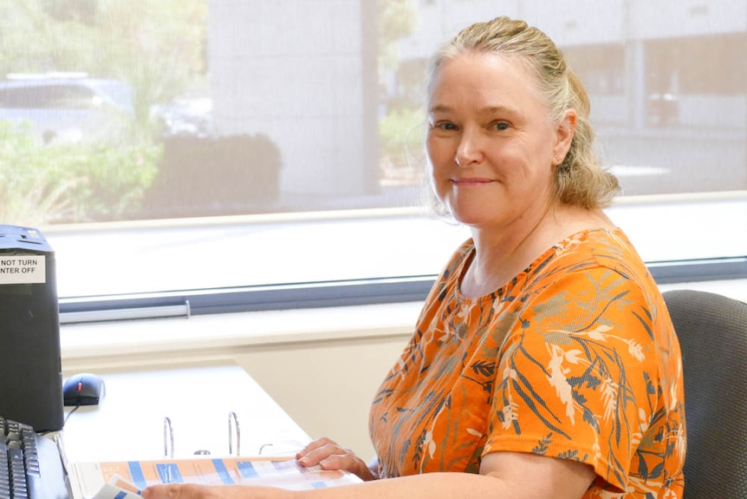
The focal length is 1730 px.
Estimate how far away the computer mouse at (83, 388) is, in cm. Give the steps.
Edges: (62, 390), (104, 390)
True span: about 5.3 cm
Span in pixels = 104 - 62 = 42 px
Distance = focal length * true span / span in pixels = 1730 * 5.3 / 42 = 218.3 cm
